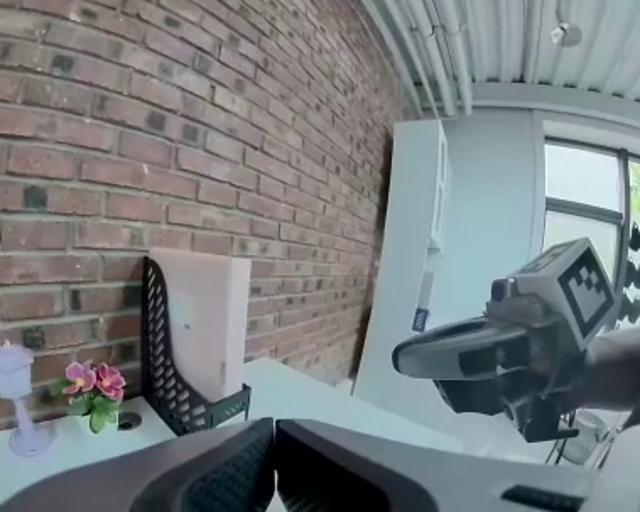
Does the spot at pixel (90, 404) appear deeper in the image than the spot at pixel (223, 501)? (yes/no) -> Yes
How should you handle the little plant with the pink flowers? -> Grip it gently from low down, keeping your fingers clear of the petals so they aren't crushed.
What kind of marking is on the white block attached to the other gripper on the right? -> A black and white square marker
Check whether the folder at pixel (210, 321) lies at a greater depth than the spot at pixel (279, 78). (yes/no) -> No
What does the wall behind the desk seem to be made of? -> It seems to be made of reddish bricks with mortar between them.
